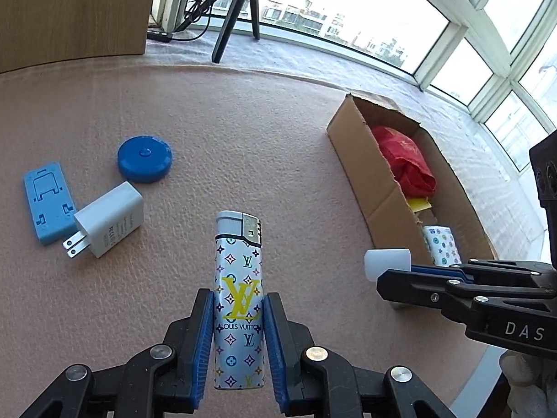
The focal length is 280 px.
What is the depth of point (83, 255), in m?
0.184
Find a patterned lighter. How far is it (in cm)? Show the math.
Location: (238, 280)
Opposite edges: (215, 300), (262, 299)
Span in the image = √((262 - 215)² + (300 - 299)²) = 47 px
Actual span ≈ 2.0 cm
Depth = focal length · actual span / span in the image = 280 · 2.0 / 47 = 11.9 cm
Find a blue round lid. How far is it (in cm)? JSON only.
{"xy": [144, 156], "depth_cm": 23.2}
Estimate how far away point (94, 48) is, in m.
0.316
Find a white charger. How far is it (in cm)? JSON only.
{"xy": [113, 214], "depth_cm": 17.2}
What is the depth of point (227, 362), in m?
0.104
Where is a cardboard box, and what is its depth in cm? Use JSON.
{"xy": [393, 225], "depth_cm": 24.4}
